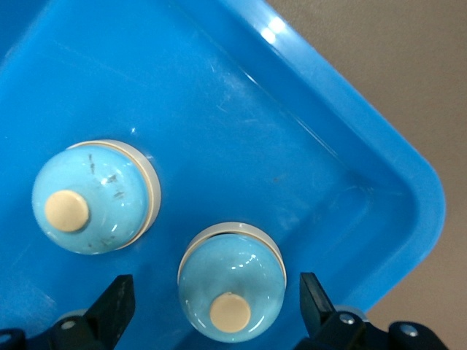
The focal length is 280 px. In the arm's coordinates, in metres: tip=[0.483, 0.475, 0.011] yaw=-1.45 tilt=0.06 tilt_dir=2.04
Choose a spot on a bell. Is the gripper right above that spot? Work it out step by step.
Bell: at (232, 291)
Spot straight below the gripper: (216, 278)
Offset right in the image ≈ 0.011 m
Offset up in the image ≈ 0.004 m
Image right, in the arm's axes = (cos(yaw), sin(yaw)) = (cos(-1.45), sin(-1.45)) = (0.121, -0.993)
Image up, in the arm's axes = (-sin(yaw), cos(yaw)) = (0.993, 0.121)
Move = offset right × image right + offset up × image up = 0.011 × (0.121, -0.993) + 0.004 × (0.993, 0.121) = (0.005, -0.010) m
Goal = tip + move = (0.483, 0.475) + (0.005, -0.010) = (0.488, 0.465) m
Distance to move = √(0.005² + (-0.010)²) = 0.011 m
Lined up (within 0.02 m)? 0.011 < 0.02, so yes
